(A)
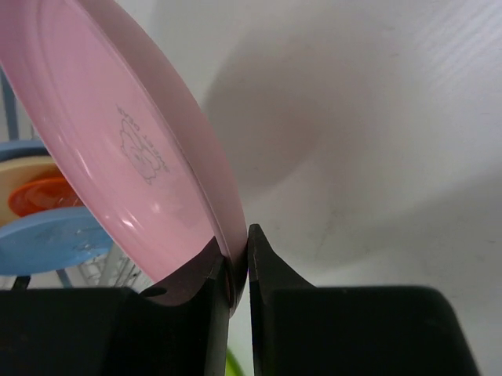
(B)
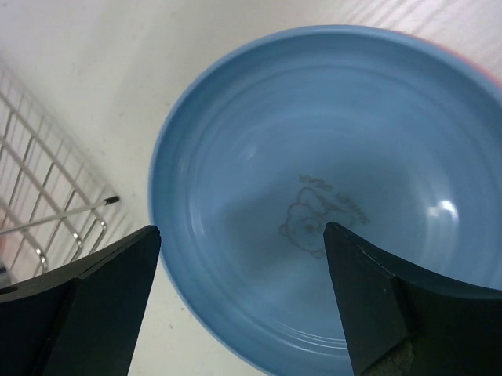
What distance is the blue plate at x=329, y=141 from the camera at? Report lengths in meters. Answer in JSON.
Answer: {"estimate_m": 0.16}
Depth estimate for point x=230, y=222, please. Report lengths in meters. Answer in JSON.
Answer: {"estimate_m": 0.20}
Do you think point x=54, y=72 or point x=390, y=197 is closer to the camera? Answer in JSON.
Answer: {"estimate": "point x=390, y=197"}
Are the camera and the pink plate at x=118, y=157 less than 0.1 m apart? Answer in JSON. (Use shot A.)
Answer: {"estimate": false}
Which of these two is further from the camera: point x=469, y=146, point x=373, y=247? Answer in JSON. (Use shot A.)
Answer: {"estimate": "point x=373, y=247"}
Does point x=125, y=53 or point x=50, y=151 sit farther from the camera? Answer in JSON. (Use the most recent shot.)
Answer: {"estimate": "point x=50, y=151"}
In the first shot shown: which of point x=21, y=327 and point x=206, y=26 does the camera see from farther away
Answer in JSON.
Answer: {"estimate": "point x=206, y=26"}
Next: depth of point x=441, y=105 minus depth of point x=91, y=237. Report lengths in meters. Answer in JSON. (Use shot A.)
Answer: {"estimate_m": -0.30}
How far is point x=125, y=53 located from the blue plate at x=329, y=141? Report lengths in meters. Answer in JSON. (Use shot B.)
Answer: {"estimate_m": 0.16}
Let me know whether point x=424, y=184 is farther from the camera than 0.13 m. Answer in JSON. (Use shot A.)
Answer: {"estimate": true}
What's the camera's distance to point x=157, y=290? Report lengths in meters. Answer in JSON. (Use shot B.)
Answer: {"estimate_m": 0.28}
